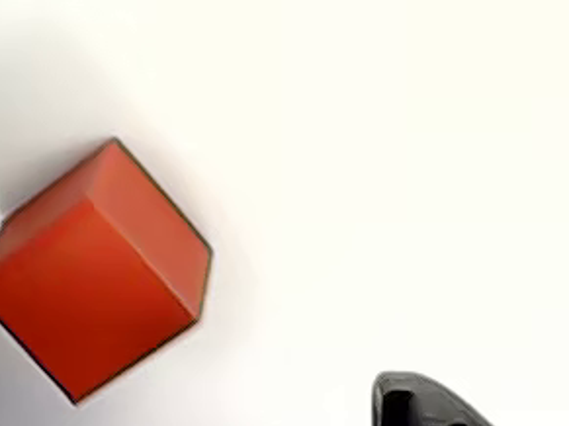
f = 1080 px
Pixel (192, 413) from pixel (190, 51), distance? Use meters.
approx 0.053 meters
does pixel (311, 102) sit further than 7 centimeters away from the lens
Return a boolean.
true
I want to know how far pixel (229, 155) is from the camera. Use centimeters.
I'd say 14.2 centimeters.
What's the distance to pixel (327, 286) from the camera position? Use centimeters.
About 14.8 centimeters from the camera.
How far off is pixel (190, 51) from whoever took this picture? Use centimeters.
I'd estimate 13.7 centimeters.
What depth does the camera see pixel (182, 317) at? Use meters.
Around 0.128 meters.
